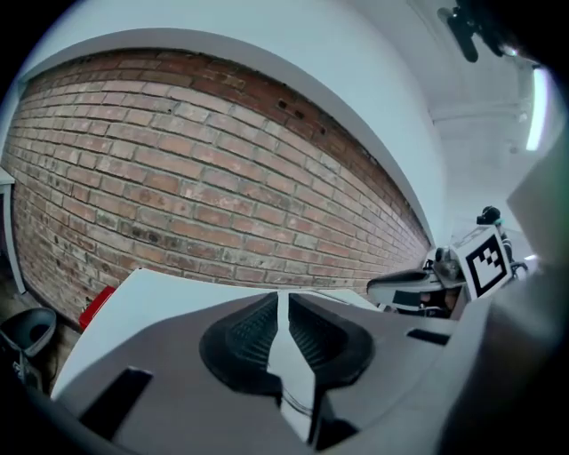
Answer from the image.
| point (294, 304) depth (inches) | 3.7 |
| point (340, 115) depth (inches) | 16.5 |
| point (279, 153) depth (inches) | 17.3 |
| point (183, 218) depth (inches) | 14.2 |
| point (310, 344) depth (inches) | 2.8 |
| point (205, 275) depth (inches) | 16.5 |
